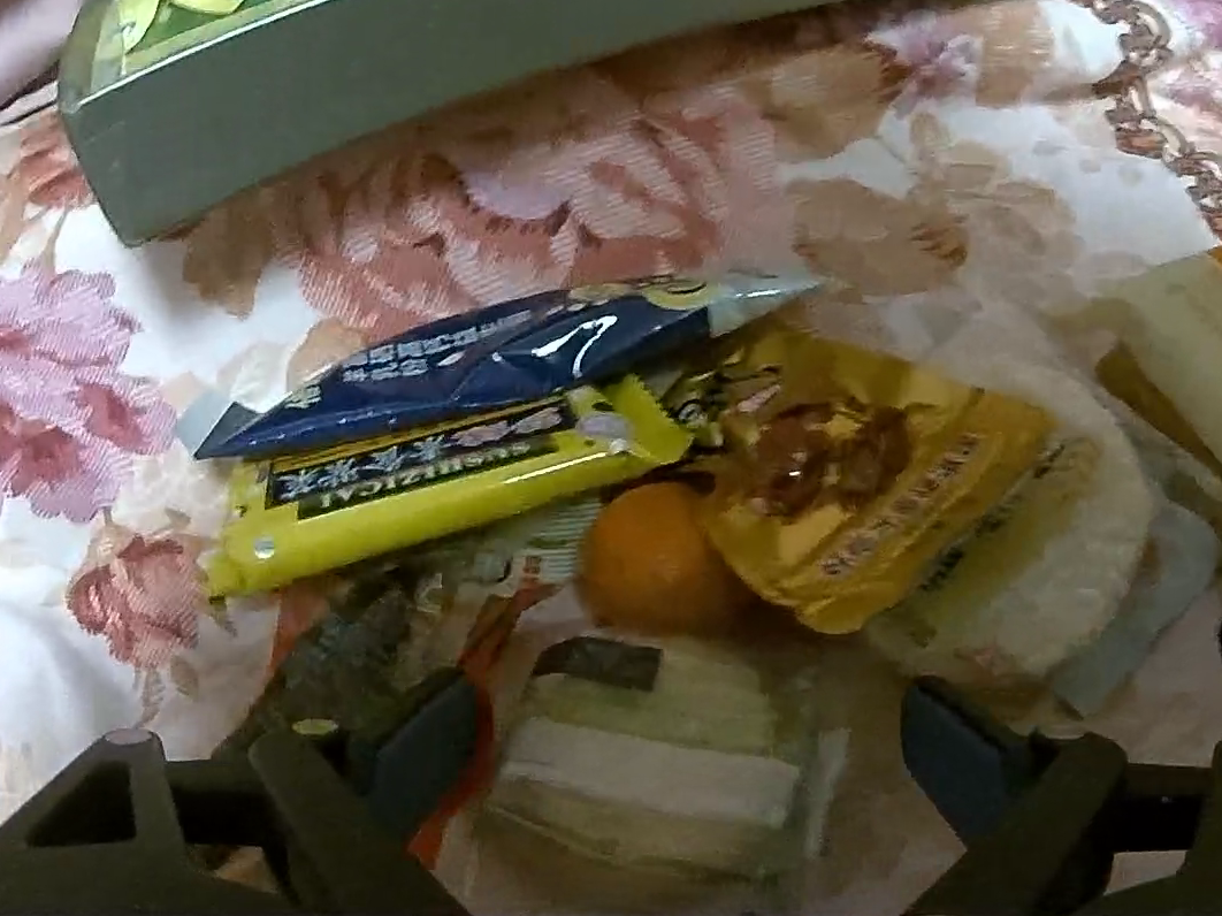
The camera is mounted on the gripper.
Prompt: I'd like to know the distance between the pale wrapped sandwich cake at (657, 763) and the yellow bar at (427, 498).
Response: about 0.075 m

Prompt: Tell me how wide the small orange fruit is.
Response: about 0.030 m

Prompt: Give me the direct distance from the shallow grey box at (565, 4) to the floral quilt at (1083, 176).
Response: about 0.213 m

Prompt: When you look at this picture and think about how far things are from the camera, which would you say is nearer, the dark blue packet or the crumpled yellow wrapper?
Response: the crumpled yellow wrapper

